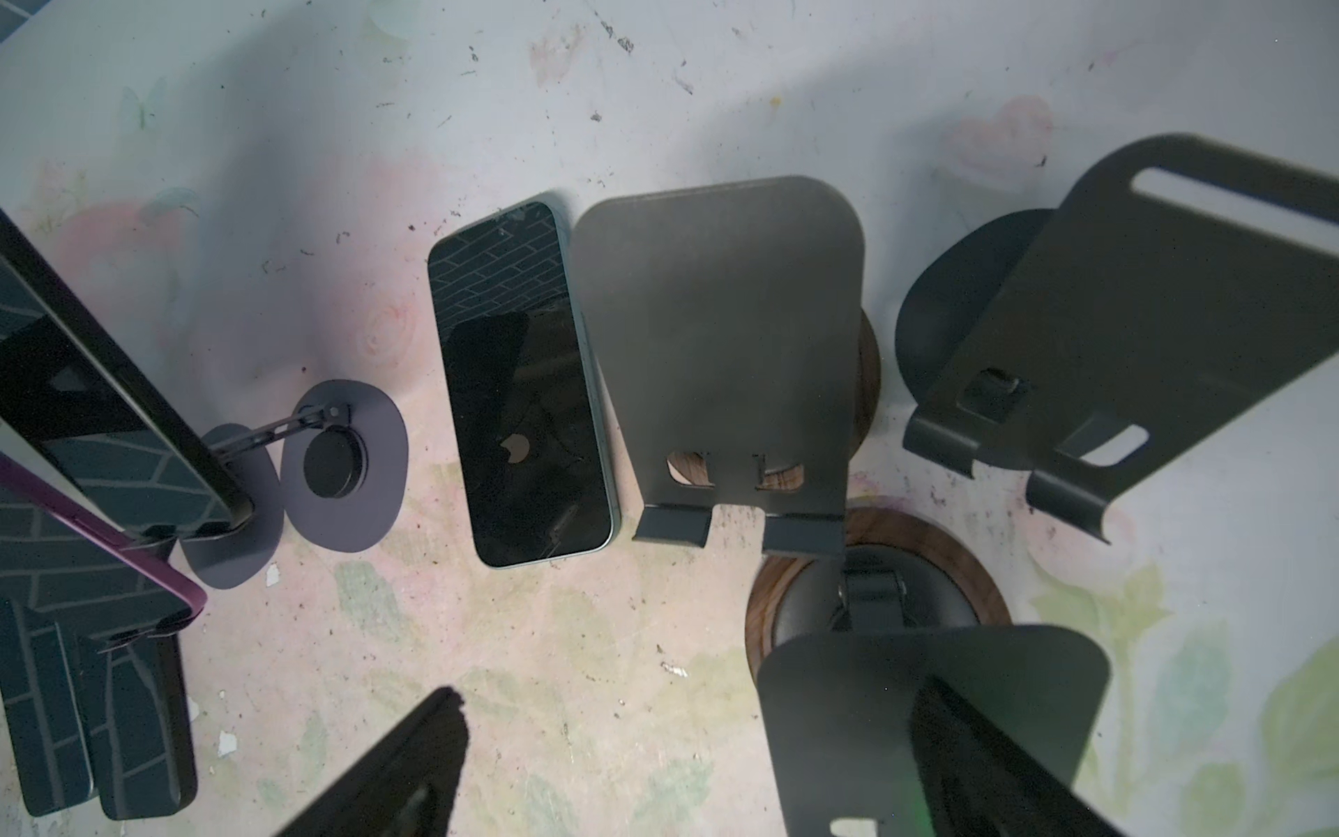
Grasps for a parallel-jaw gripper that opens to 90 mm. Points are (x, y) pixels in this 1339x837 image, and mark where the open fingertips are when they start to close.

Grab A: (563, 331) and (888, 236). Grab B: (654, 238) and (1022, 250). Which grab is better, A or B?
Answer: A

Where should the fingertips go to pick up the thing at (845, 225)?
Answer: [[568, 308], [902, 311]]

